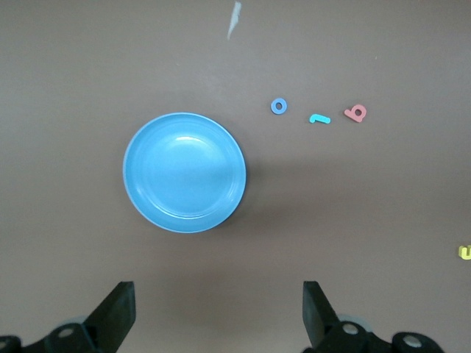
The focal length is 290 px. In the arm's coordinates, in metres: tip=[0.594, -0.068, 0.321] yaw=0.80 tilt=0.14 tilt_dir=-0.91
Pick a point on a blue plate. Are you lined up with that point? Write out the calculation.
Blue plate: at (186, 172)
Spot straight below the gripper: (235, 174)
Offset right in the picture ≈ -0.081 m
Offset up in the picture ≈ 0.003 m
Picture right, in the arm's axes = (cos(yaw), sin(yaw)) = (cos(0.80), sin(0.80)) = (0.697, 0.717)
Picture up, in the arm's axes = (-sin(yaw), cos(yaw)) = (-0.717, 0.697)
Move = offset right * picture right + offset up * picture up = -0.081 * (0.697, 0.717) + 0.003 * (-0.717, 0.697) = (-0.059, -0.056) m
Goal = tip + move = (0.594, -0.068) + (-0.059, -0.056) = (0.535, -0.124) m
Length of the move = sqrt((-0.059)^2 + (-0.056)^2) = 0.081 m
Lined up (within 0.02 m)? 0.081 >= 0.02, so no
